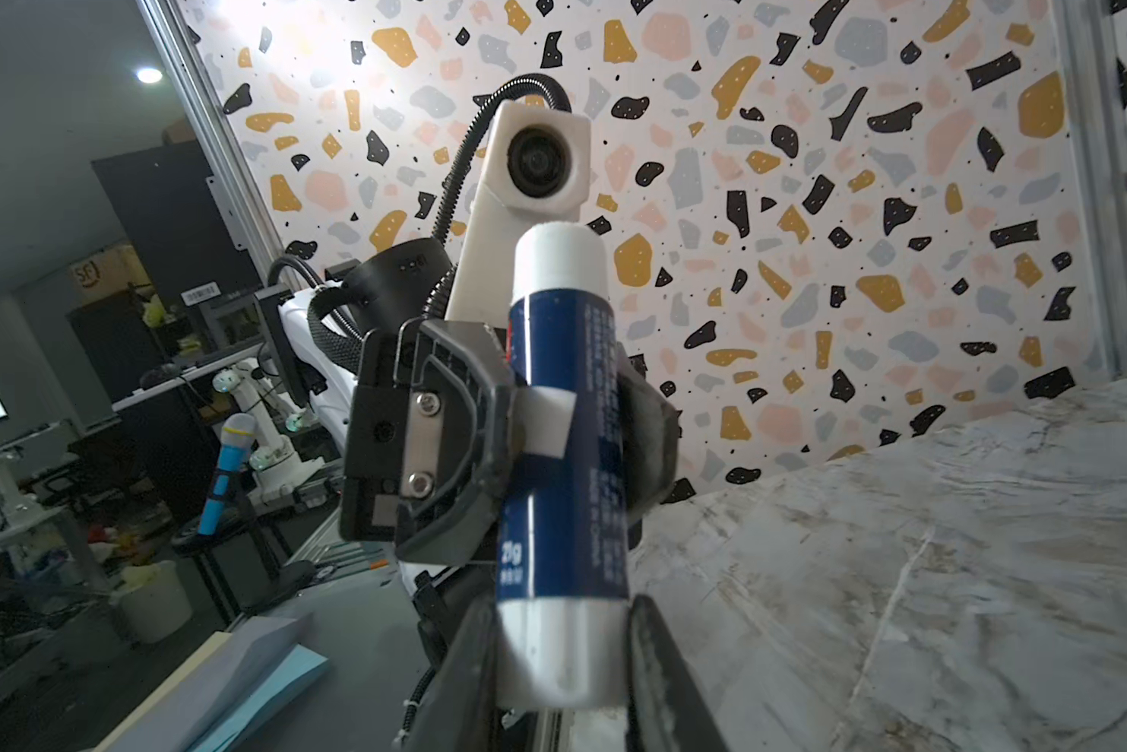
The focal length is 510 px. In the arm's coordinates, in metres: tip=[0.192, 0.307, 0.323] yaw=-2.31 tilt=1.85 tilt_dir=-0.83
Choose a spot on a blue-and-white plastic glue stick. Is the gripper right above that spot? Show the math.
Blue-and-white plastic glue stick: at (561, 530)
Where the gripper would land: (557, 623)
Gap right in the image ≈ 0.006 m
Gap up in the image ≈ -0.001 m
Image right, in the arm's axes = (cos(yaw), sin(yaw)) = (cos(-2.31), sin(-2.31)) = (-0.674, -0.739)
Image up, in the arm's axes = (-sin(yaw), cos(yaw)) = (0.739, -0.674)
Move = gap right * image right + gap up * image up = 0.006 * (-0.674, -0.739) + (-0.001) * (0.739, -0.674) = (-0.005, -0.004) m
New position = tip + move = (0.192, 0.307) + (-0.005, -0.004) = (0.187, 0.303) m
Distance to move = sqrt((-0.005)^2 + (-0.004)^2) = 0.006 m
Lined up (within 0.02 m)? 0.006 < 0.02, so yes
